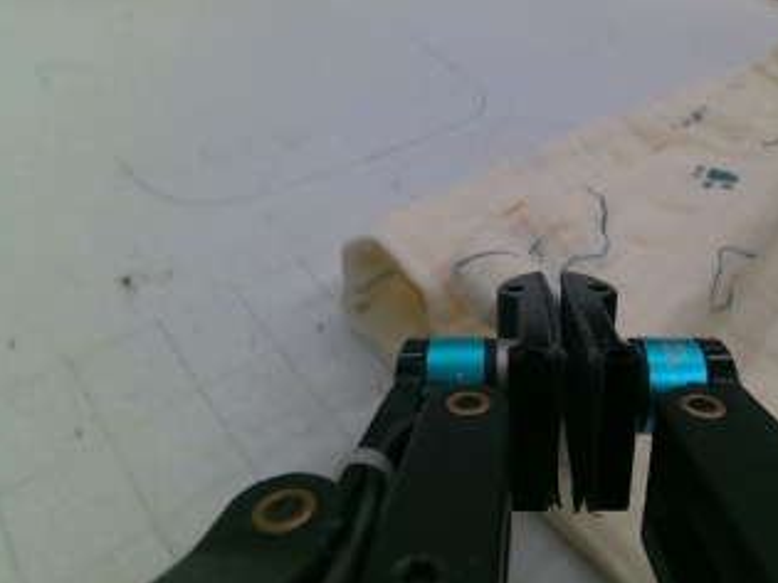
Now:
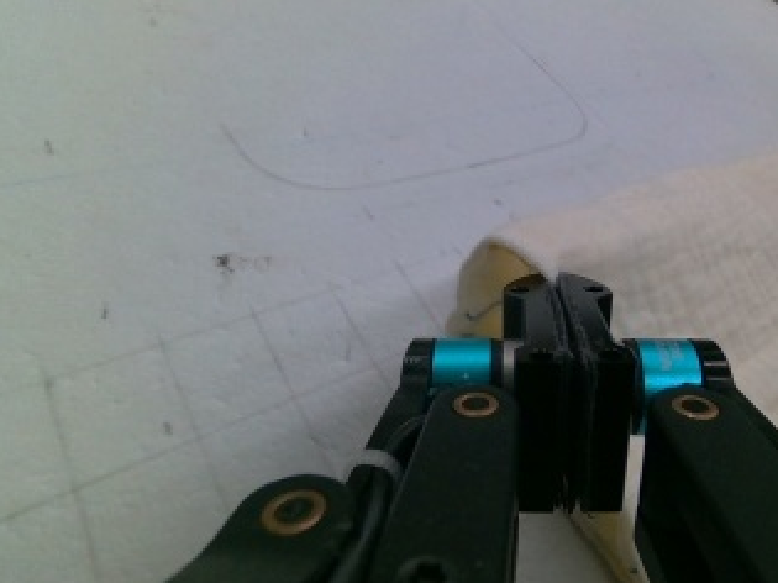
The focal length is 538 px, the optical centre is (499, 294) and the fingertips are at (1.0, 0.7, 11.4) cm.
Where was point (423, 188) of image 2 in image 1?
[321, 186]
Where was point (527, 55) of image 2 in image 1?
[421, 48]
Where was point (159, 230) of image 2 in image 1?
[61, 264]
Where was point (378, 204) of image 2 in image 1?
[277, 208]
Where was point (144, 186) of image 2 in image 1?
[44, 227]
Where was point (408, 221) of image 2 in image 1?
[307, 217]
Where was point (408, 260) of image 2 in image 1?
[309, 252]
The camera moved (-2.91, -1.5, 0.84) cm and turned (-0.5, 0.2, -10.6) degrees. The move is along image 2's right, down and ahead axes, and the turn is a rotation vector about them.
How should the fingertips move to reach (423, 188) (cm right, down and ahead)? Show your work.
In image 1: (321, 186)
Lens distortion: small
With the camera's turn undone = (321, 186) rotated by (0.5, -0.2, 10.6) degrees = (342, 150)
Shift in x = 342 - 423 = -81 px
Pixels from centre = 342 - 499 = -157 px
Depth = (focal length * move right - pixels from centre * move ahead) / shift = (538 * (-2.91) - (-157) * 0.84) / (-81) = (-1565.58 - (-131.88)) / (-81) = -1433.7 / (-81) = 17.7 cm
Right of the camera = (x - centre x) * depth / focal length = (423 - 499) * 17.7 / 538 = -2.5 cm
Down from the camera = (y - centre y) * depth / focal length = (188 - 294) * 17.7 / 538 = -3.5 cm
From the fingertips = (right, down, depth) - fingertips = (-2.5, -3.5, 17.7) - (1.0, 0.7, 11.4) = (-3.5, -4.2, 6.3) cm
Between the fingers? no
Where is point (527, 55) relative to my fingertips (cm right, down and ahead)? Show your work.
In image 1: (421, 48)
Lens distortion: small
With the camera's turn undone = (421, 48) rotated by (0.5, -0.2, 10.6) degrees = (466, 32)
Shift in x = 466 - 527 = -61 px
Pixels from centre = 466 - 499 = -33 px
Depth = (focal length * move right - pixels from centre * move ahead) / shift = (538 * (-2.91) - (-33) * 0.84) / (-61) = (-1565.58 - (-27.72)) / (-61) = -1537.86 / (-61) = 25.2 cm
Right of the camera = (x - centre x) * depth / focal length = (527 - 499) * 25.2 / 538 = 1.3 cm
Down from the camera = (y - centre y) * depth / focal length = (55 - 294) * 25.2 / 538 = -11.2 cm
From the fingertips = (right, down, depth) - fingertips = (1.3, -11.2, 25.2) - (1.0, 0.7, 11.4) = (0.3, -11.9, 13.8) cm
Between the fingers? no
